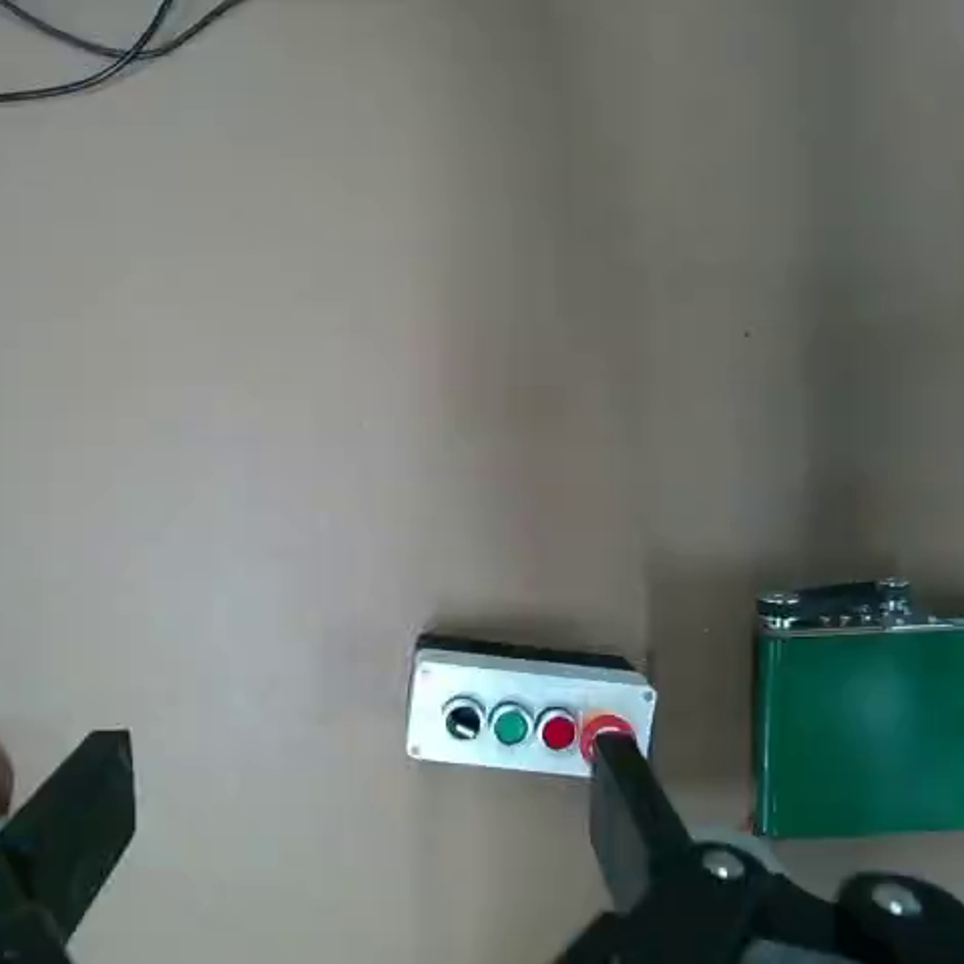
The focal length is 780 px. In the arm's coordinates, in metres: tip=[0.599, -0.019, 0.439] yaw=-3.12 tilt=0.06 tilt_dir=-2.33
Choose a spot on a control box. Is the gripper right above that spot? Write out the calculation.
Control box: at (525, 709)
Going straight down, the gripper lands at: (382, 512)
Error right in the picture ≈ 0.097 m
Error up in the picture ≈ -0.132 m
Picture right, in the arm's axes = (cos(yaw), sin(yaw)) = (cos(-3.12), sin(-3.12)) = (-1.000, -0.022)
Picture up, in the arm's axes = (-sin(yaw), cos(yaw)) = (0.022, -1.000)
Move = error right × picture right + error up × picture up = 0.097 × (-1.000, -0.022) + (-0.132) × (0.022, -1.000) = (-0.100, 0.130) m
Goal = tip + move = (0.599, -0.019) + (-0.100, 0.130) = (0.499, 0.111) m
Distance to move = √((-0.100)² + 0.130²) = 0.164 m
Lined up (within 0.02 m)? 0.164 ≥ 0.02, so no
